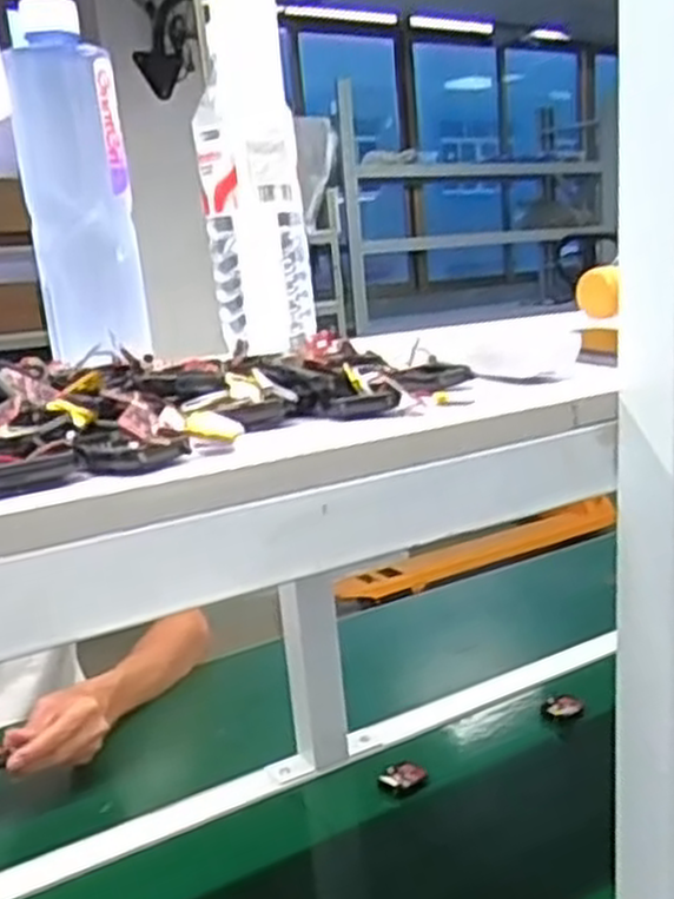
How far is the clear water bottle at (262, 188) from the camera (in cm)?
64.1
